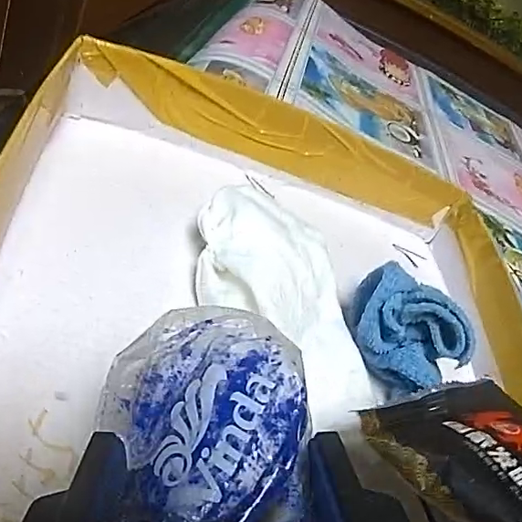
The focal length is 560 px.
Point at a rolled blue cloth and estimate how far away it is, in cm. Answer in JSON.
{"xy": [412, 326], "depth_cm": 21.0}
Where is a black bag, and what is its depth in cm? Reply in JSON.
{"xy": [504, 481], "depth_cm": 12.9}
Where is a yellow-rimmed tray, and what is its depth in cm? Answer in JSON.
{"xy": [266, 111], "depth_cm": 27.0}
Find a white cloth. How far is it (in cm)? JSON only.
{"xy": [266, 262], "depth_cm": 20.9}
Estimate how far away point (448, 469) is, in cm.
13.7
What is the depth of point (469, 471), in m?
0.135
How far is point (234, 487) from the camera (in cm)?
10.3
